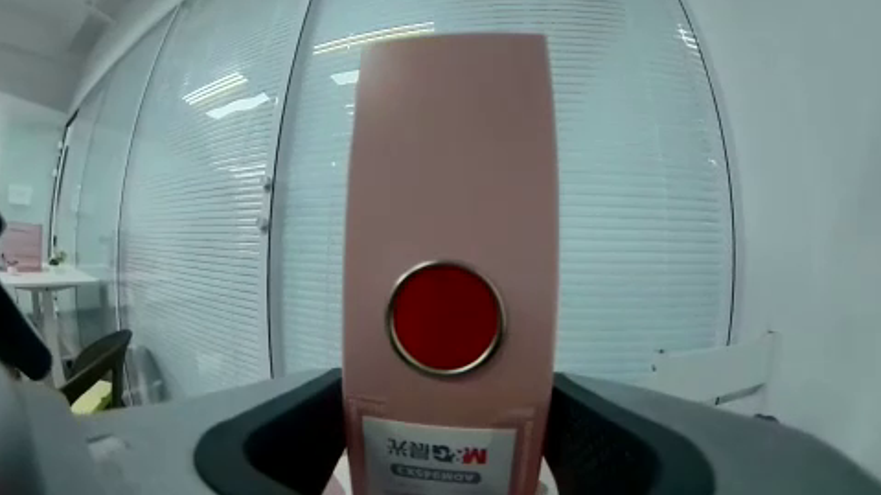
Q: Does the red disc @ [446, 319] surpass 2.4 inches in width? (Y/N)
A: N
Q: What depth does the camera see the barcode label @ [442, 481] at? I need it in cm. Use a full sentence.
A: The estimated depth of the barcode label @ [442, 481] from the camera is 6.4 centimeters.
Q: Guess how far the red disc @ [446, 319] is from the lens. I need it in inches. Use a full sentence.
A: From the lens, the red disc @ [446, 319] is about 2.5 inches away.
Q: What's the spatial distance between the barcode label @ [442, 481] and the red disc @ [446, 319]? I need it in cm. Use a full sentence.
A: The barcode label @ [442, 481] and the red disc @ [446, 319] are 4.9 centimeters apart.
